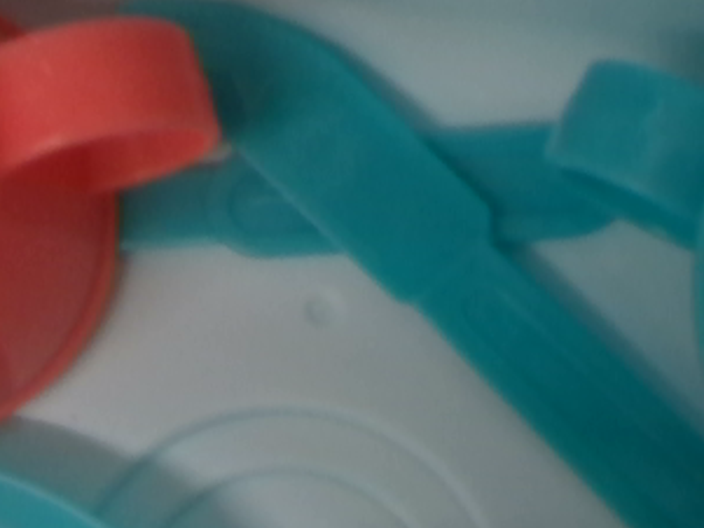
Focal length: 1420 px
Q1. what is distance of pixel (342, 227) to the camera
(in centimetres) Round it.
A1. 18 centimetres

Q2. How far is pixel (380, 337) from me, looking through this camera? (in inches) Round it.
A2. 7 inches

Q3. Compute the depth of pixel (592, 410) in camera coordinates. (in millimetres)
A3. 176 millimetres

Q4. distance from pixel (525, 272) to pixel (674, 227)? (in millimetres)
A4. 31 millimetres

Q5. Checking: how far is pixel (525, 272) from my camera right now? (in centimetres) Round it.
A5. 18 centimetres

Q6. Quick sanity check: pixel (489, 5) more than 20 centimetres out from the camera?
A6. no

